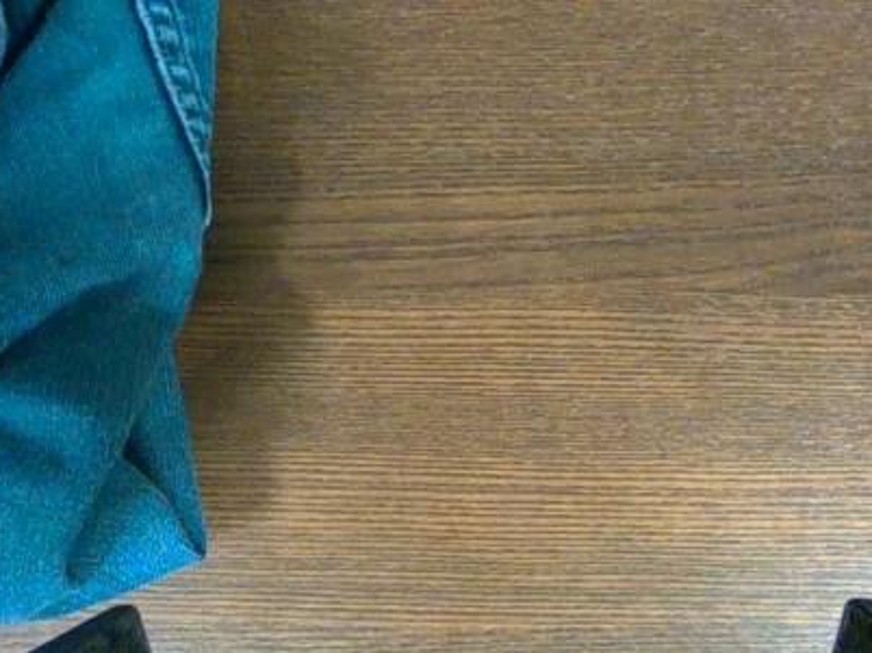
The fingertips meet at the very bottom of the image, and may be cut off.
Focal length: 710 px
How far should I advance the hand so its fingertips are level with the denim at pixel (3, 508)? Answer: 5.6 cm
Relative to the hand, does the denim at pixel (3, 508) fall on the left or right? Answer: Left
